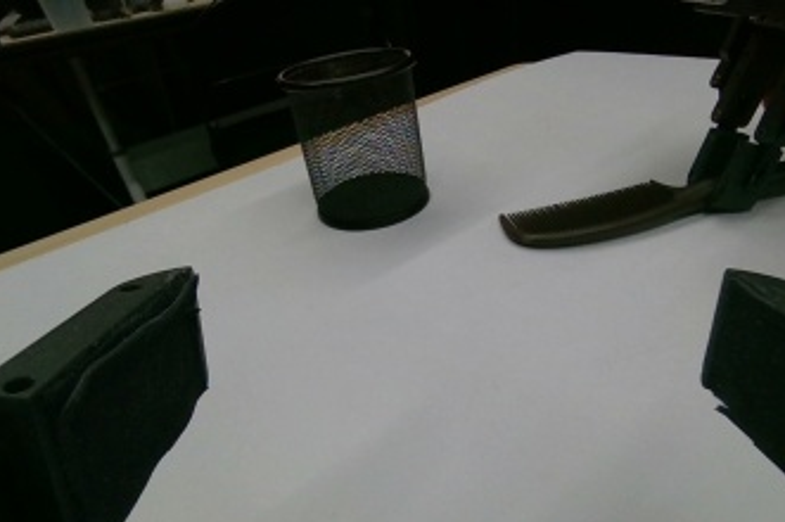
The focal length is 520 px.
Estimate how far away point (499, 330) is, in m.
0.25
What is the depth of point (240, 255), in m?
0.34
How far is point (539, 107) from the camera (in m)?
0.54
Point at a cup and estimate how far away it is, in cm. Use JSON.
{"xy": [349, 88], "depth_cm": 31.0}
